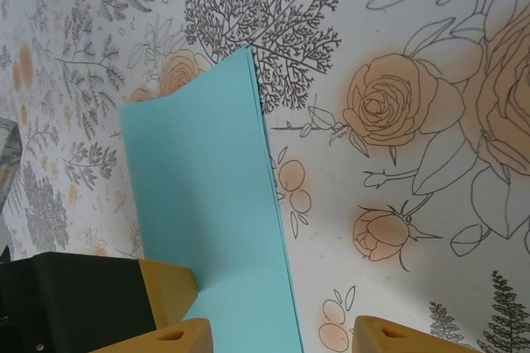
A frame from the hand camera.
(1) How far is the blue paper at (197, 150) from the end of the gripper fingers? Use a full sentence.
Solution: The blue paper at (197, 150) is located 10.2 cm from the end effector's fingertips.
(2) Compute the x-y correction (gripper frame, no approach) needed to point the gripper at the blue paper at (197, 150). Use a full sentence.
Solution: The in-plane displacement from the gripper axis to the blue paper at (197, 150) amounts to 4.0 cm left and 2.4 cm up.
